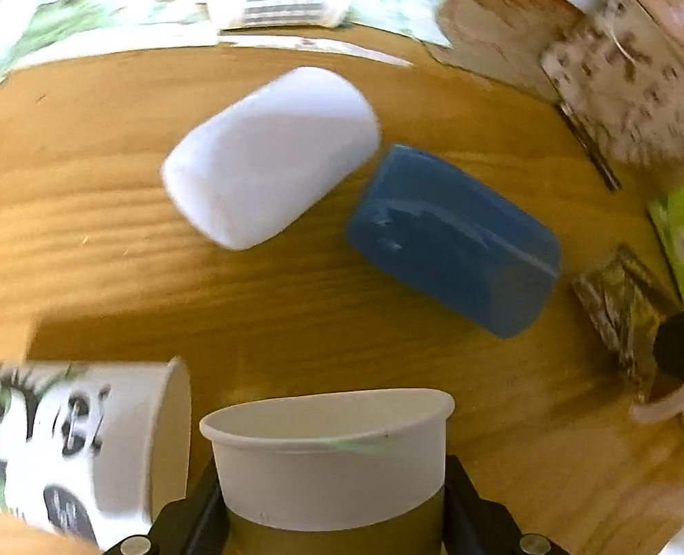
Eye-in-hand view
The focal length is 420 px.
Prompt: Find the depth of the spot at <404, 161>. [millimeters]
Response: Looks like 188 millimeters.

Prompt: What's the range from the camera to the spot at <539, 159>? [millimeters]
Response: Approximately 333 millimeters.

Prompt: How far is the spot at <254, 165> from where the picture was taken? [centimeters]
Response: Estimated at 16.5 centimeters.

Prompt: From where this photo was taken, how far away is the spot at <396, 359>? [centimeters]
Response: The depth is 20.8 centimeters.

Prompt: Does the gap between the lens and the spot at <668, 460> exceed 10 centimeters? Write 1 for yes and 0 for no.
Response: 1

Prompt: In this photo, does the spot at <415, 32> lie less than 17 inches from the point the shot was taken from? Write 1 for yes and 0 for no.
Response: 1

